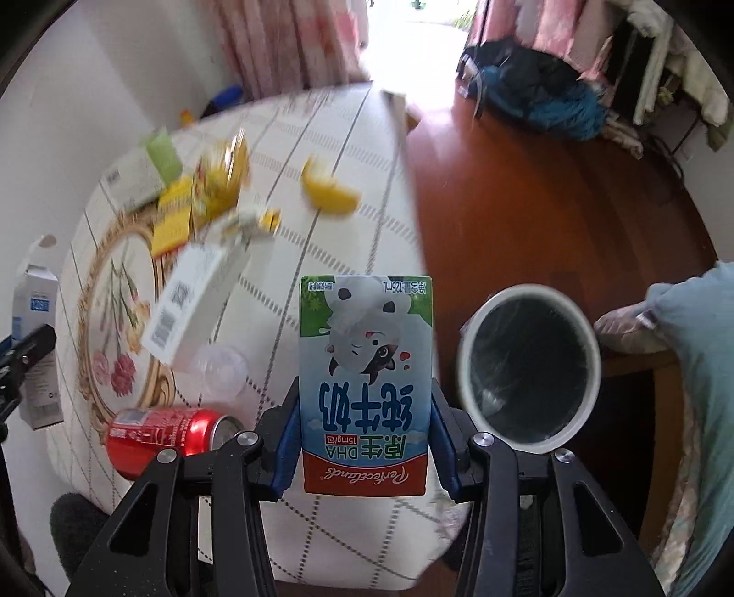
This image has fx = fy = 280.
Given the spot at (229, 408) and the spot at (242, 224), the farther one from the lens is the spot at (242, 224).
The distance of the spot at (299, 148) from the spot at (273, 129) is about 0.061 m.
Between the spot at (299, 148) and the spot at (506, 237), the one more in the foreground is the spot at (299, 148).
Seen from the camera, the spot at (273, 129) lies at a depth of 0.263 m.
